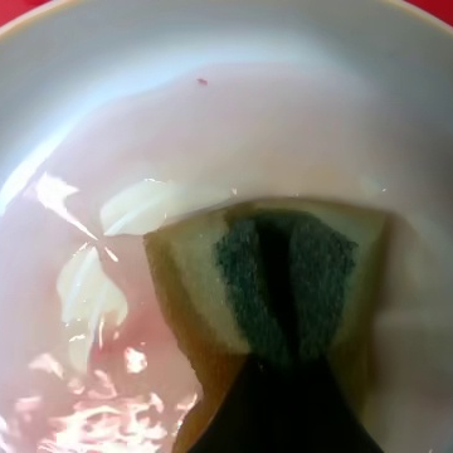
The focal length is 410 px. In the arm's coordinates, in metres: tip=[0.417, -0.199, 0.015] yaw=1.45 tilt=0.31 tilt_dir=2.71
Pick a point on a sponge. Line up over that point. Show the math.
Sponge: pixel (264, 264)
Going straight down, the gripper lands at: (284, 371)
Error right in the image: about -0.004 m
Error up in the image: about 0.023 m
Image right, in the arm's axes = (cos(yaw), sin(yaw)) = (cos(1.45), sin(1.45)) = (0.121, 0.993)
Image up, in the arm's axes = (-sin(yaw), cos(yaw)) = (-0.993, 0.121)
Move = error right * image right + error up * image up = -0.004 * (0.121, 0.993) + 0.023 * (-0.993, 0.121) = (-0.023, -0.001) m
Goal = tip + move = (0.417, -0.199) + (-0.023, -0.001) = (0.394, -0.200) m
Length of the move = sqrt((-0.023)^2 + (-0.001)^2) = 0.023 m
Lined up before the move (within 0.02 m)? 0.023 >= 0.02, so no
